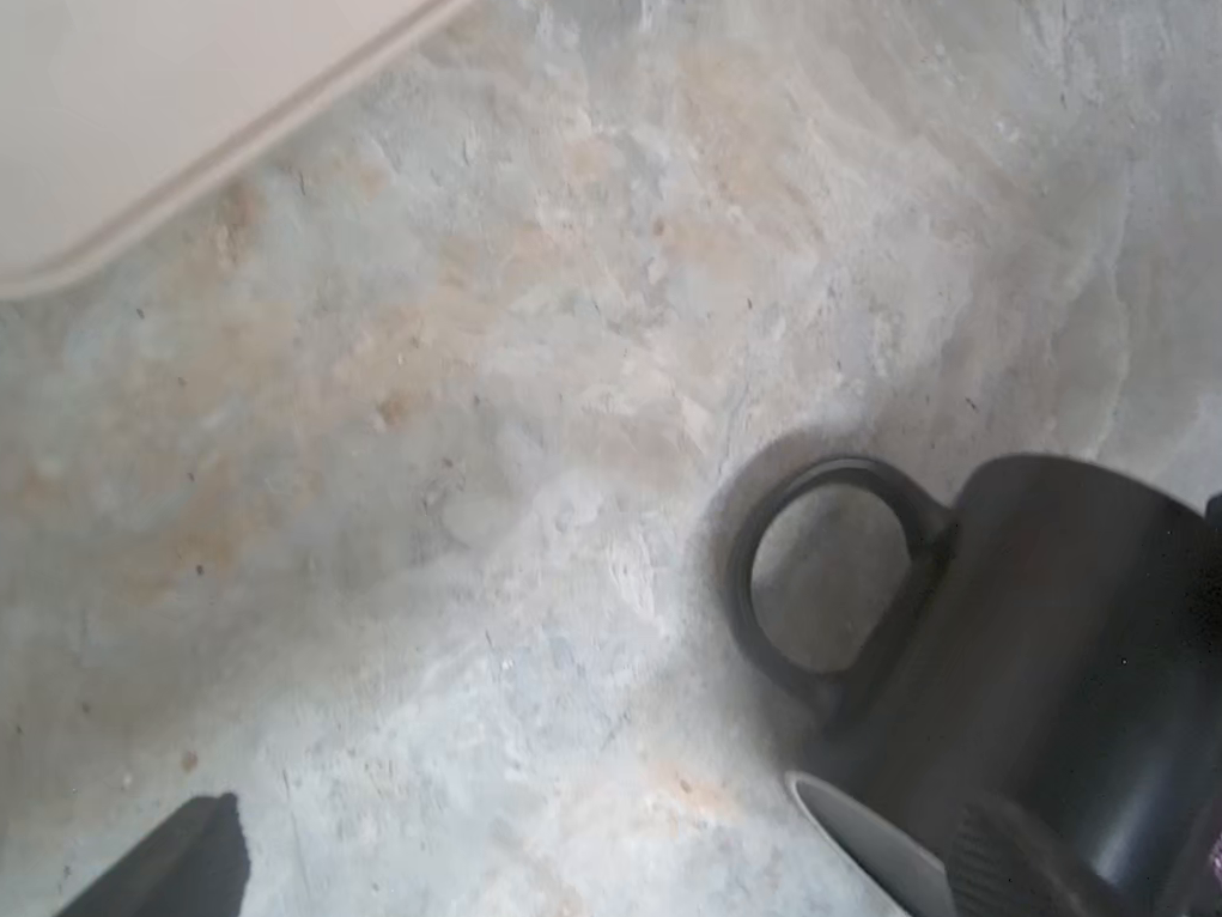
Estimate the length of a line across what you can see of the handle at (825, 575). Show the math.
Actual size ≈ 6.6 cm
Opposite edges: (759, 668), (900, 470)
Apparent size = sqrt((900 - 759)^2 + (668 - 470)^2) = 243 px
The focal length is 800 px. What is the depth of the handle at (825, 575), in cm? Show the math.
Depth = focal length * actual size / apparent size = 800 * 6.6 / 243 = 21.7 cm
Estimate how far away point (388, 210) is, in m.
0.213
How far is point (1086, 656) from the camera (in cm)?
17.5
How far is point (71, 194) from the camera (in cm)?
19.0
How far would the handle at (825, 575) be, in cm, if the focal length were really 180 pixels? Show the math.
Depth = focal length * actual size / apparent size = 180 * 6.6 / 243 = 4.9 cm
